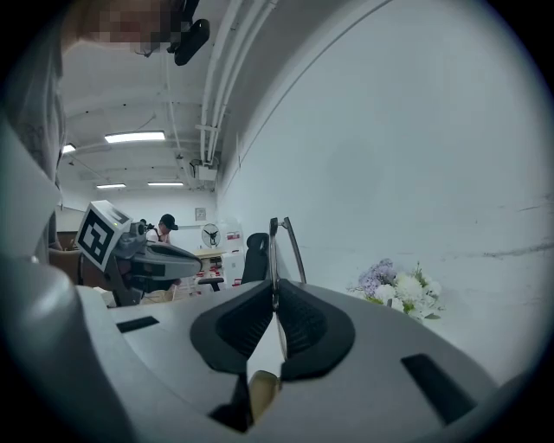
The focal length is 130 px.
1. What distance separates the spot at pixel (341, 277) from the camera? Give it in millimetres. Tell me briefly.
About 485 mm from the camera.
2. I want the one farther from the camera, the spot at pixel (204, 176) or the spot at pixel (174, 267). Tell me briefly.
My answer is the spot at pixel (204, 176).
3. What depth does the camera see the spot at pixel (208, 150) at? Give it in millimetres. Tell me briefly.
The spot at pixel (208, 150) sits about 2359 mm away.
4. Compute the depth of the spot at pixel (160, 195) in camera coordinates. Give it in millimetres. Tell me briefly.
The camera is 4316 mm from the spot at pixel (160, 195).
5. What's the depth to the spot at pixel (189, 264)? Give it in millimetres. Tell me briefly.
Roughly 176 mm from the viewpoint.
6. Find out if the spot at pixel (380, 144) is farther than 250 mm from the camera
yes
